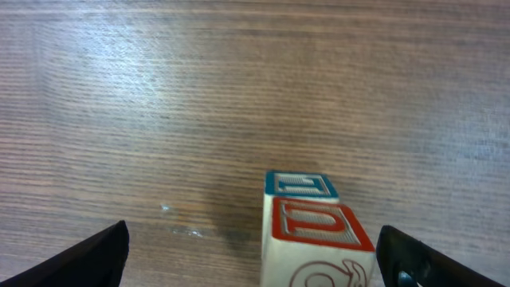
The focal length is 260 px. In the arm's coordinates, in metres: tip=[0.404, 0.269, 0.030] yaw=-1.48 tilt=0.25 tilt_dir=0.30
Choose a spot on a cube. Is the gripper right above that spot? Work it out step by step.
Cube: pixel (319, 254)
Where the gripper would land: (257, 194)
Error right in the picture ~ 0.020 m
Error up in the picture ~ 0.009 m, ignoring height (the point only appears below the landing spot because of the viewpoint)
Picture right, in the arm's axes = (cos(yaw), sin(yaw)) = (cos(-1.48), sin(-1.48)) = (0.091, -0.996)
Picture up, in the arm's axes = (-sin(yaw), cos(yaw)) = (0.996, 0.091)
Move = error right * picture right + error up * picture up = 0.020 * (0.091, -0.996) + 0.009 * (0.996, 0.091) = (0.011, -0.019) m
Target = tip + move = (0.404, 0.269) + (0.011, -0.019) = (0.415, 0.250) m
Length of the move = sqrt(0.011**2 + (-0.019)**2) = 0.022 m
Lined up (within 0.02 m)? 0.022 >= 0.02, so no
